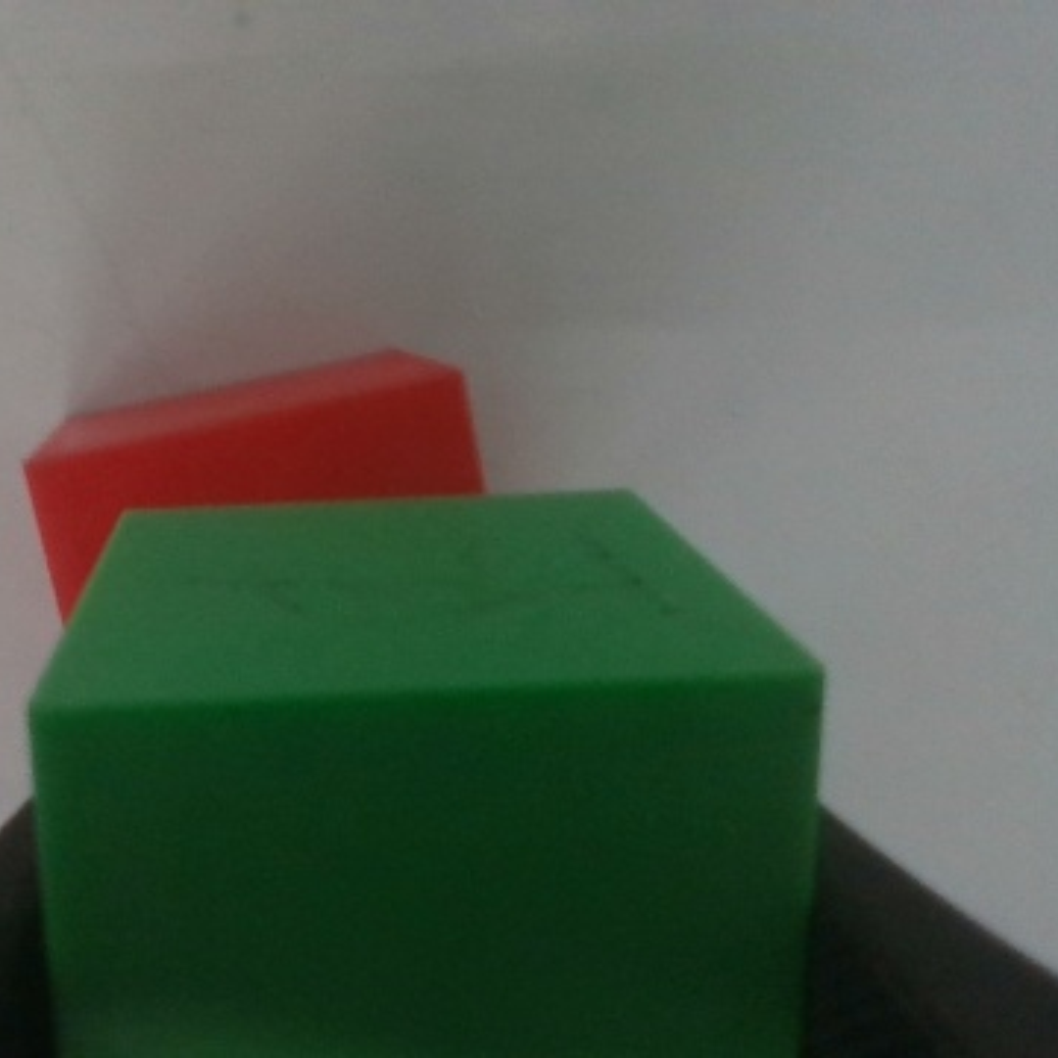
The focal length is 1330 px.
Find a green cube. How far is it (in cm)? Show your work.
Location: (421, 721)
Opposite edges: (36, 774), (815, 774)
Size in pixels = 815 - 36 = 779 px
True size: about 5.5 cm
Distance from the camera = focal length * true size / size in pixels = 1330 * 5.5 / 779 = 9.4 cm
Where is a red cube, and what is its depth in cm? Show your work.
Location: (339, 430)
Opposite edges: (40, 525), (465, 397)
Size in pixels = sqrt((465 - 40)^2 + (525 - 397)^2) = 444 px
True size: about 5.2 cm
Distance from the camera = focal length * true size / size in pixels = 1330 * 5.2 / 444 = 15.6 cm
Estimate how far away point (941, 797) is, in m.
0.223
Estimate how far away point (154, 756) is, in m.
0.089
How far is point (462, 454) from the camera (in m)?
0.159
